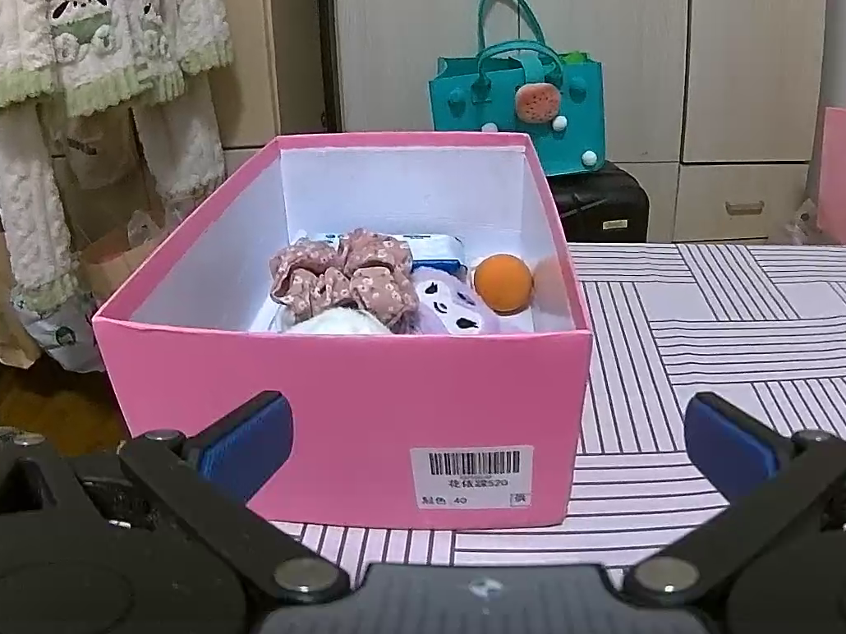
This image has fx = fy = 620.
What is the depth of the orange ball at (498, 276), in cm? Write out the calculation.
Real span ≈ 4.6 cm
Edge pixels: (484, 259), (526, 308)
Apparent span = √((526 - 484)² + (308 - 259)²) = 65 px
Distance from the camera = focal length · real span / apparent span = 620 · 4.6 / 65 = 43.9 cm
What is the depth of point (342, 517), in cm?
26.3
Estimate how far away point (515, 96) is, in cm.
99.0
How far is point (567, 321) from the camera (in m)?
0.272
